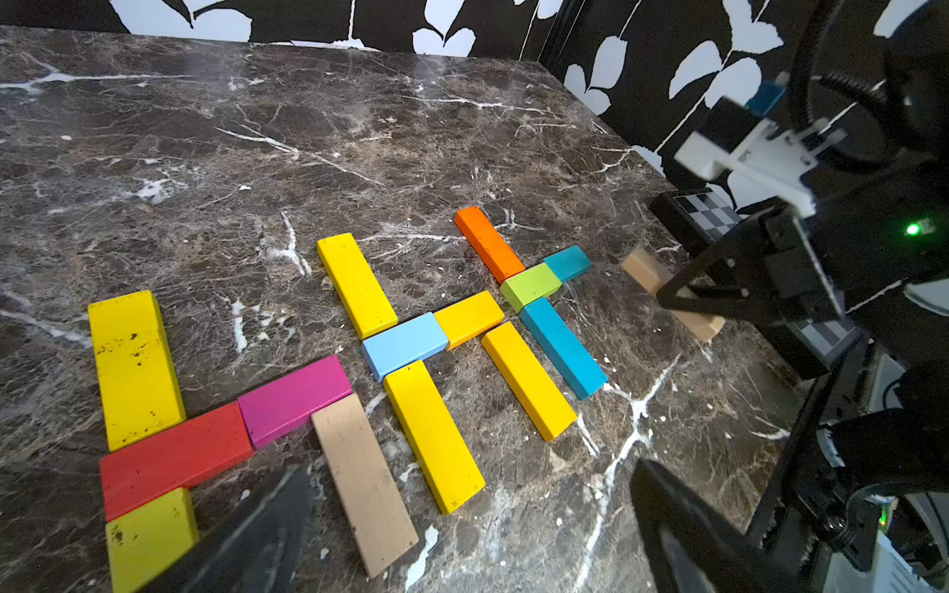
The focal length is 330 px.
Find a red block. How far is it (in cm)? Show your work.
Pixel: (183, 455)
Edge pixels: (159, 432), (182, 486)
Span in pixels = sqrt((182 - 159)^2 + (486 - 432)^2) = 59 px
Real span: about 3.0 cm
Distance from the camera = focal length * real span / span in pixels = 330 * 3.0 / 59 = 16.8 cm
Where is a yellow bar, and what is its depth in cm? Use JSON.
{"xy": [143, 408], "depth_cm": 18.1}
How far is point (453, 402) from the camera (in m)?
0.254
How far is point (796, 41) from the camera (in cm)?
48.9
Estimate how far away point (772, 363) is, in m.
0.402
